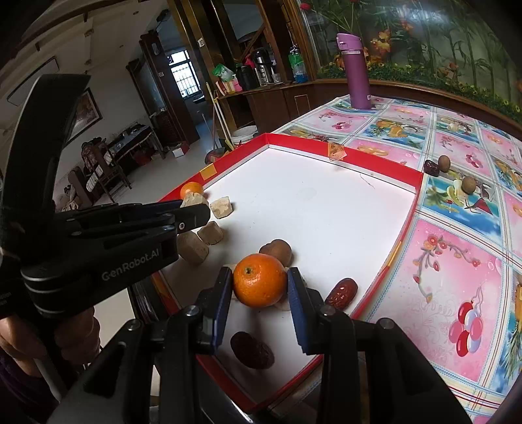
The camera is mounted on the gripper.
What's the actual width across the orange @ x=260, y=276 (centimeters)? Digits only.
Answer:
3.0
